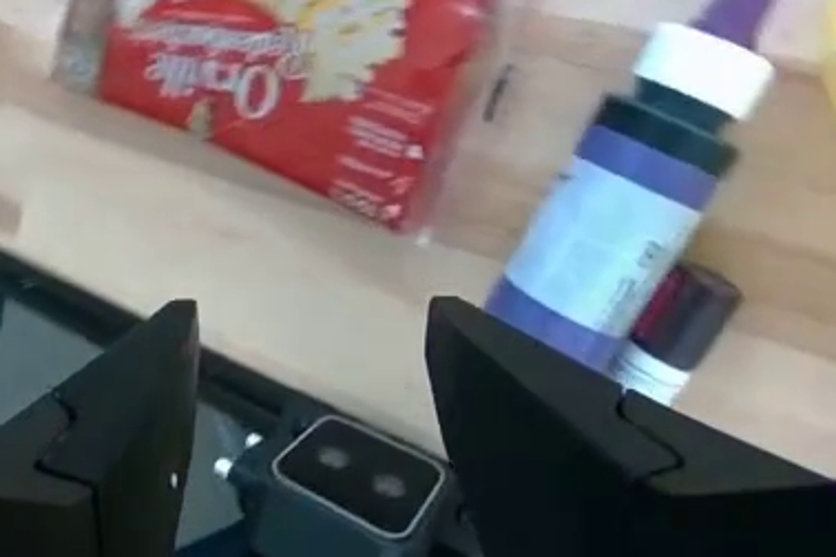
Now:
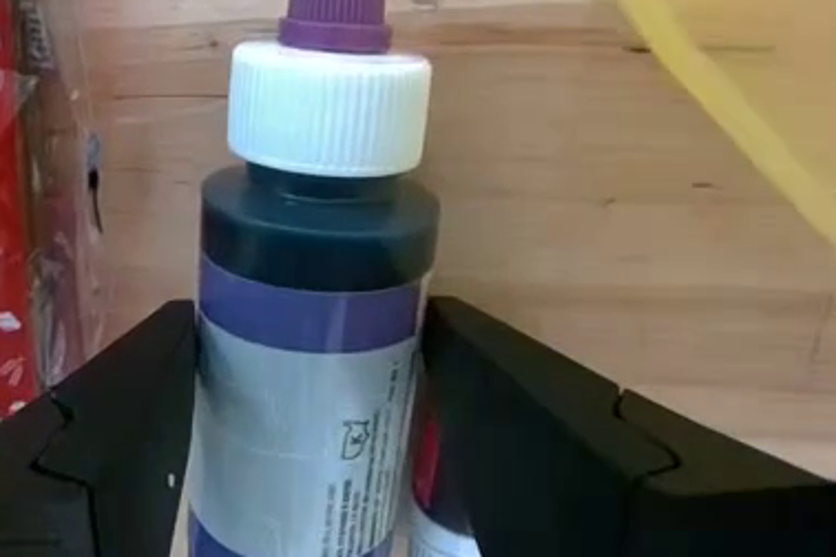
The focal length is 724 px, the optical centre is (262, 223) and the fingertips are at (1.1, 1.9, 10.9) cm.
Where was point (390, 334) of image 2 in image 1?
[694, 203]
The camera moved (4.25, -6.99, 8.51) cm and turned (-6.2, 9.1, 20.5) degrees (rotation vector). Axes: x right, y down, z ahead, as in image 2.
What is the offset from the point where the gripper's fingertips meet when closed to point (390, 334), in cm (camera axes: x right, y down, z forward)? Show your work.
Match in image 1: (694, 203)
Lens distortion: small
With the camera's turn undone = (694, 203) rotated by (6.2, -9.1, -20.5) degrees = (514, 7)
Disparity in y = 7 − 334 = -327 px
Pixels from centre = 7 − 223 = -216 px
Depth = (focal length × move down − pixels from centre × move ahead) ÷ disparity = (724 × (-6.99) − (-216) × 8.51) ÷ (-327) = (-5060.76 − (-1838.16)) ÷ (-327) = -3222.6 ÷ (-327) = 9.9 cm
Right of the camera = (x − centre x) × depth ÷ focal length = (390 − 262) × 9.9 ÷ 724 = 1.8 cm
Down from the camera = (y − centre y) × depth ÷ focal length = (334 − 223) × 9.9 ÷ 724 = 1.5 cm
Offset = (right, down, depth) − fingertips = (1.8, 1.5, 9.9) − (1.1, 1.9, 10.9) = (0.7, -0.4, -1.0) cm
Between the fingers? yes
